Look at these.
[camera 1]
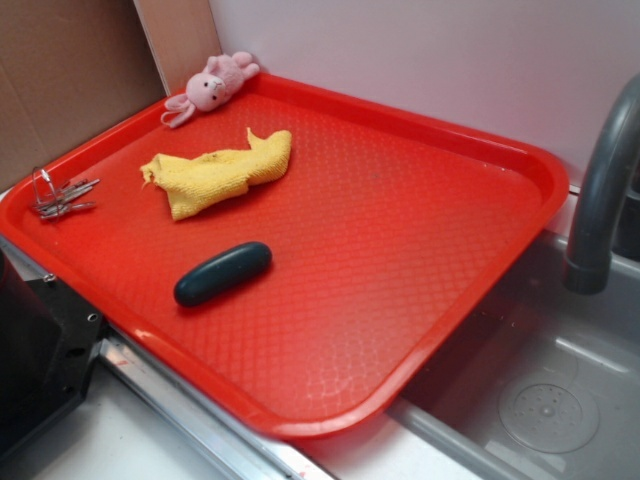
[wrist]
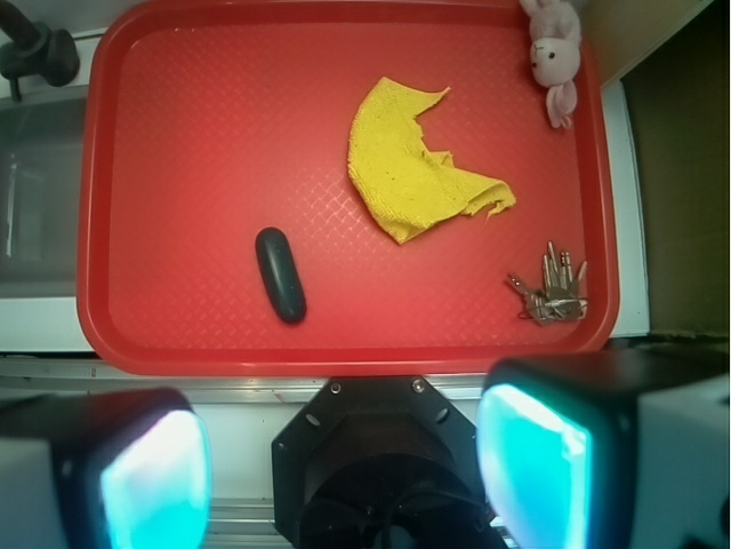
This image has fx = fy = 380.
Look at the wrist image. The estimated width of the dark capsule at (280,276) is 0.024 m.
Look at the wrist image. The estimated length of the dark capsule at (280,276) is 0.071 m.
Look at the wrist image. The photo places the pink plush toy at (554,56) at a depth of 0.268 m.
